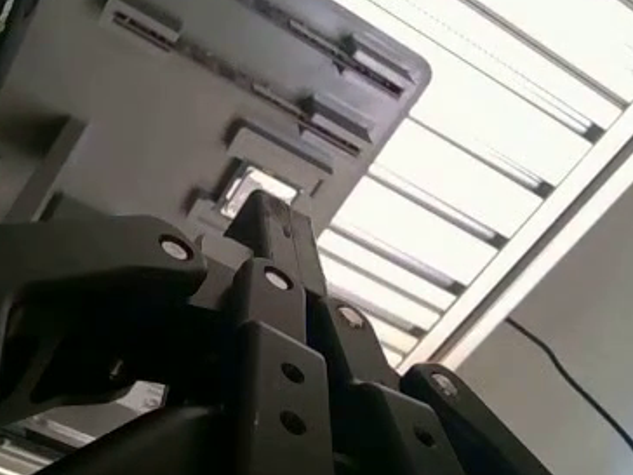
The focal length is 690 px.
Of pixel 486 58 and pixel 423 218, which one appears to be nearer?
pixel 486 58

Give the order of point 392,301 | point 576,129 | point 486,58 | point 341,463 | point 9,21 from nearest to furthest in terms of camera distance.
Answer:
point 341,463
point 9,21
point 486,58
point 576,129
point 392,301

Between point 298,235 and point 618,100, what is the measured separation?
29.2 centimetres

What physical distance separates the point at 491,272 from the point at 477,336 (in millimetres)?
48

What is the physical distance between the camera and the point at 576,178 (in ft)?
1.313

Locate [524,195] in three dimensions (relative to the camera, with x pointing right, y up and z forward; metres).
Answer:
(0.117, 0.023, 0.404)

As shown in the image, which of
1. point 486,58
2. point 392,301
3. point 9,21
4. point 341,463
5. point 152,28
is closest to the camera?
point 341,463

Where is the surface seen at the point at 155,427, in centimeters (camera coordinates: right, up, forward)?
(-1.9, -2.3, 8.0)

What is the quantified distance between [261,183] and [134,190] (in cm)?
7.1

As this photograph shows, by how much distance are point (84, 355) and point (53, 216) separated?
0.277 meters

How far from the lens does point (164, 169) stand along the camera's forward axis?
36.6 cm

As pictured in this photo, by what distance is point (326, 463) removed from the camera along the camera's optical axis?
78mm

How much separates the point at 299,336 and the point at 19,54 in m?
0.284

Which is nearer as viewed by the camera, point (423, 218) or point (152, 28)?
point (152, 28)

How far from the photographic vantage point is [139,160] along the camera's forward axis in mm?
363

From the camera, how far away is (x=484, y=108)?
37.4 centimetres

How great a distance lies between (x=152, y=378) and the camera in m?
0.109

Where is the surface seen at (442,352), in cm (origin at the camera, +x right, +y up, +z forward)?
(8.2, -7.5, 45.9)

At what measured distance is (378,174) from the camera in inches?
15.36

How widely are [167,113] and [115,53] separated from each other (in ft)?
0.130

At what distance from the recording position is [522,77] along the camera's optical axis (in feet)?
1.209

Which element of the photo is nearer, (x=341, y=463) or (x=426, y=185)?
(x=341, y=463)

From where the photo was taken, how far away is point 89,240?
0.097 m
